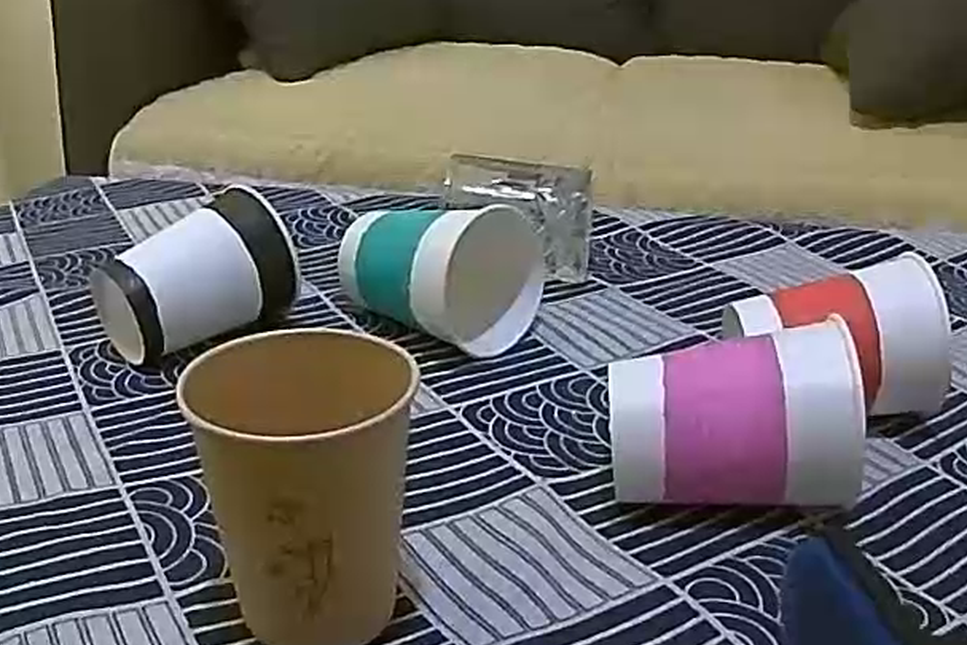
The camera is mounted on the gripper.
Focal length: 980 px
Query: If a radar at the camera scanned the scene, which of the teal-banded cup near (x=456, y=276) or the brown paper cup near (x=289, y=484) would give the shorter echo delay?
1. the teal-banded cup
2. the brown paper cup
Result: 2
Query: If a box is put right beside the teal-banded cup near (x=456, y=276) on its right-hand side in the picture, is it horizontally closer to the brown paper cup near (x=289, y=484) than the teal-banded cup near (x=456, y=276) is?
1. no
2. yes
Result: 1
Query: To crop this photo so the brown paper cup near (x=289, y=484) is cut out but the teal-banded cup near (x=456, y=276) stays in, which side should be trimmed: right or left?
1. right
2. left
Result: 2
